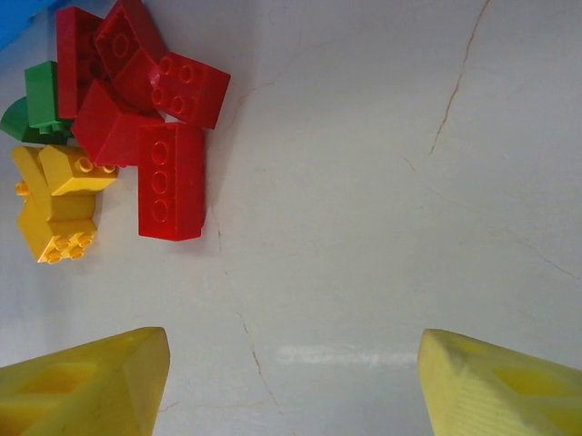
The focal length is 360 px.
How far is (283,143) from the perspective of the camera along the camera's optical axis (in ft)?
0.60

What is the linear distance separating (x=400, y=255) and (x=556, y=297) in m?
0.06

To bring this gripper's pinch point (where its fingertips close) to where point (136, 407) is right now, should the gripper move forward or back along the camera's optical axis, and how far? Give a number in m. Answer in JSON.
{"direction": "back", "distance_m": 0.017}

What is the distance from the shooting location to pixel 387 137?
158 millimetres

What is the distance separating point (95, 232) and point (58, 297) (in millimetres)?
83

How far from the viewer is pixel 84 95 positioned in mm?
216

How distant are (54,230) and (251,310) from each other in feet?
0.49

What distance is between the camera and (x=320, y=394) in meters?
0.18

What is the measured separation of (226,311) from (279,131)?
0.11 meters

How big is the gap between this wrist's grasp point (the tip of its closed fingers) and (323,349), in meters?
0.10

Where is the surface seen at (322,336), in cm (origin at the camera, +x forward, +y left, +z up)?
(18.1, -1.7, -6.0)

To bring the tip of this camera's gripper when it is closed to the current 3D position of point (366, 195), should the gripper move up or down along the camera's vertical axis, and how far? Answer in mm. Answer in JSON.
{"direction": "up", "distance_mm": 44}

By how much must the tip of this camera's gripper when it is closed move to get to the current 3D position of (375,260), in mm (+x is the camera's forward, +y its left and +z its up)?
(71, -38, 14)

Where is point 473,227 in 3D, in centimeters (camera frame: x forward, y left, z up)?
(14.4, -7.5, -0.4)

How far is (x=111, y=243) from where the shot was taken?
25.7 centimetres

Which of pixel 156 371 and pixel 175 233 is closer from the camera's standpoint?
pixel 156 371

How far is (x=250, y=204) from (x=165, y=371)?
0.373 feet

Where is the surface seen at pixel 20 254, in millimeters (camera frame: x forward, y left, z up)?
(321, 244, -33)

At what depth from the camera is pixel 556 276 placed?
13.2cm

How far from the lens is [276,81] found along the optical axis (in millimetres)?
182

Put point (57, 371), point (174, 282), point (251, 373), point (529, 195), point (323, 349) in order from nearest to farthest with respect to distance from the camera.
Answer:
point (57, 371) < point (529, 195) < point (323, 349) < point (251, 373) < point (174, 282)

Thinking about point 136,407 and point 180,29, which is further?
point 180,29

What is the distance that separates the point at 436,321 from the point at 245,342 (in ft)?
0.35

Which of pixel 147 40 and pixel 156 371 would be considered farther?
pixel 147 40

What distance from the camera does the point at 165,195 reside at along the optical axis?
7.77 inches

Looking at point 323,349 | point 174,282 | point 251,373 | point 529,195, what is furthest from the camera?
point 174,282

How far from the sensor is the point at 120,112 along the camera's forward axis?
19.7cm
